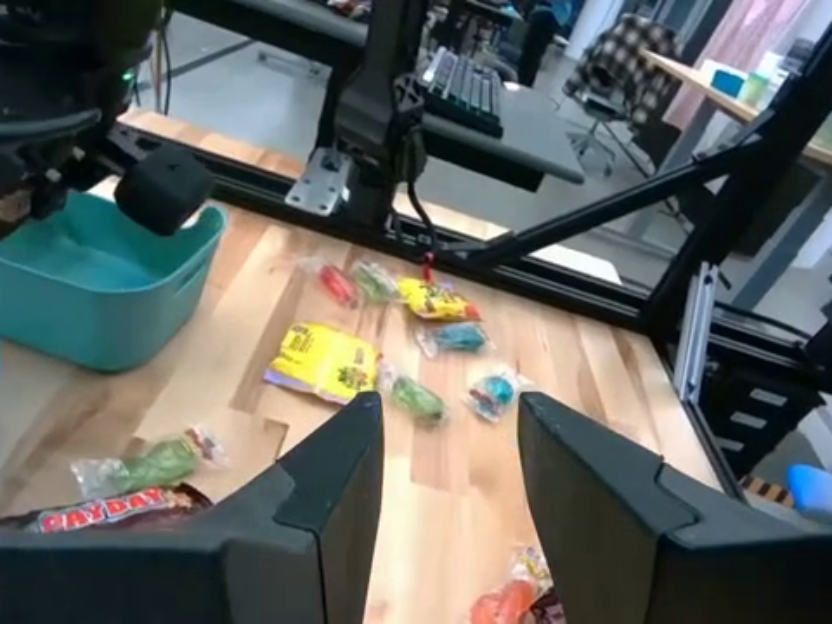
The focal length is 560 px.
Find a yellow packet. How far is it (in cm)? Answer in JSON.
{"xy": [325, 363], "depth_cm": 43.2}
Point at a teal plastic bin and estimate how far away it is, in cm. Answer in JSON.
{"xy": [125, 304], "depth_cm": 32.5}
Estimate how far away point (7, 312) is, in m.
0.336
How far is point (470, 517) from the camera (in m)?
0.367
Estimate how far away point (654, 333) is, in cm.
64.7
